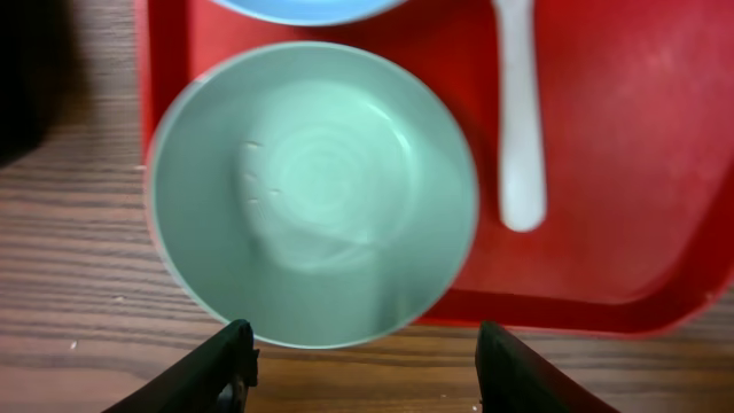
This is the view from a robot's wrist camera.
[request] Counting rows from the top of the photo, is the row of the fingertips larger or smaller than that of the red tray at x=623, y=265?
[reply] Larger.
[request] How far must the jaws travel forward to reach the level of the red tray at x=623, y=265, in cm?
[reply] 10.5cm.
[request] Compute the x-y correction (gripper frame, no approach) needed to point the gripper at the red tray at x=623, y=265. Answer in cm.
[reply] Right 14.6cm / down 5.0cm.
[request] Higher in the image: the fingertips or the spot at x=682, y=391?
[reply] The fingertips.
